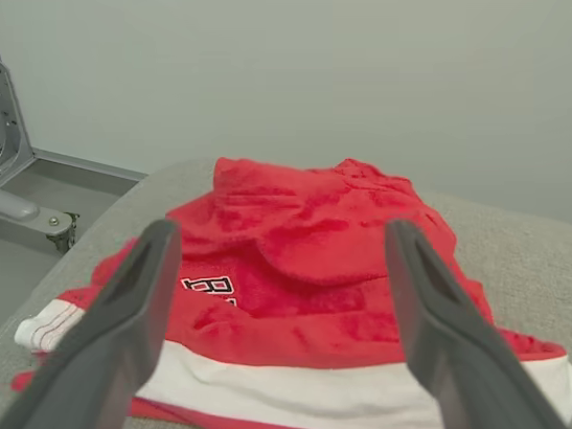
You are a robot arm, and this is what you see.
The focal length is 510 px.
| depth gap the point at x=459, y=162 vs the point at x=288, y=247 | 0.419 m. |
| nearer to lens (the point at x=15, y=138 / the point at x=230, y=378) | The point at x=230, y=378. |
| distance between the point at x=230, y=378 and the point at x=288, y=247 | 0.077 m. |
